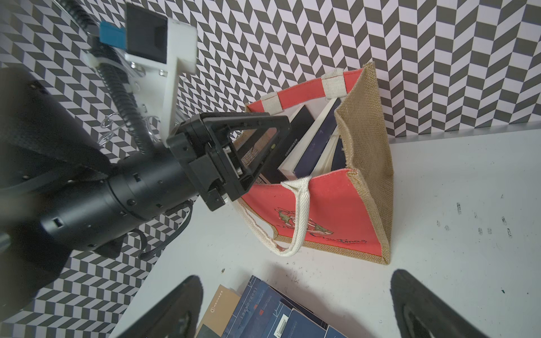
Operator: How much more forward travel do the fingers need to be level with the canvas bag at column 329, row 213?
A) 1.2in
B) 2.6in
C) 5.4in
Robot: C
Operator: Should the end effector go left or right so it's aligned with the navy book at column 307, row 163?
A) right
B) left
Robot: A
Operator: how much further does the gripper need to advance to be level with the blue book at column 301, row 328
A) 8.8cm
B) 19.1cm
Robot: A
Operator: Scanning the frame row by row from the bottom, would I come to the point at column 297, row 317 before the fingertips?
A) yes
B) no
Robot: A
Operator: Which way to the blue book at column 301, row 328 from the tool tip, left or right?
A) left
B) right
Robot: B
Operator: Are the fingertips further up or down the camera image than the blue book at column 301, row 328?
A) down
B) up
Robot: B
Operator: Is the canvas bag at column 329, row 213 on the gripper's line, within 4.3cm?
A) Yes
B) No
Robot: B
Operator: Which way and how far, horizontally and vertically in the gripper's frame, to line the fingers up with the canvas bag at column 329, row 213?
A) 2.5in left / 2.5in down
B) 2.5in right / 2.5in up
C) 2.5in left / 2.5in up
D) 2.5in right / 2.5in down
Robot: D
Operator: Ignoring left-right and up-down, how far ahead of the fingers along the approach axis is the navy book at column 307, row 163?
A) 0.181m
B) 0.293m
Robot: A
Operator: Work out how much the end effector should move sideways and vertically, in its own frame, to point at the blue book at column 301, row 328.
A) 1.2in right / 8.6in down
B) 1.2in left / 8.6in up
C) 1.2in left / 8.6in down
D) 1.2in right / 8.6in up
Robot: A
